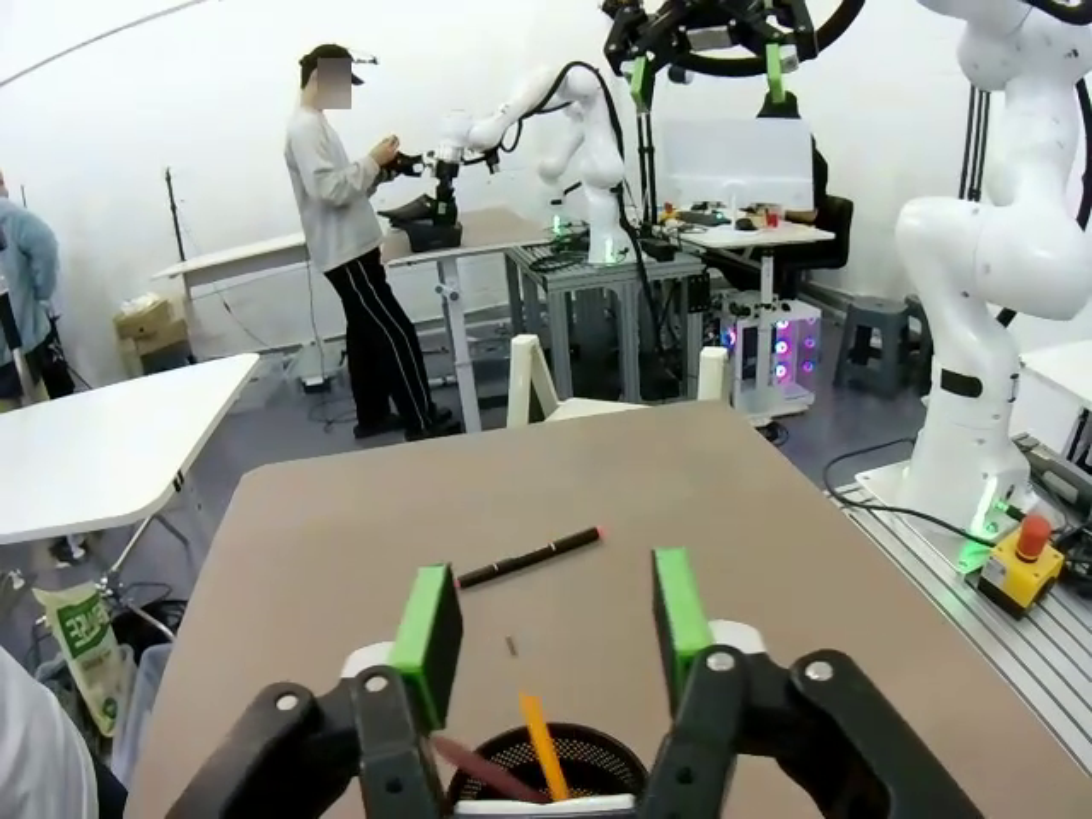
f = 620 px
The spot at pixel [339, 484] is 0.0 cm above the table.
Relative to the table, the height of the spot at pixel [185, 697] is 0.0 cm.
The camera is 32.5 cm above the table.
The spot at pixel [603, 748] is 9.4 cm above the table.
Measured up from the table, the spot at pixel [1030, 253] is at 24.0 cm.
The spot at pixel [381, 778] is 24.3 cm above the table.
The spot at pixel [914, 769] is 24.3 cm above the table.
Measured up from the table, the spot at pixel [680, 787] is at 24.4 cm.
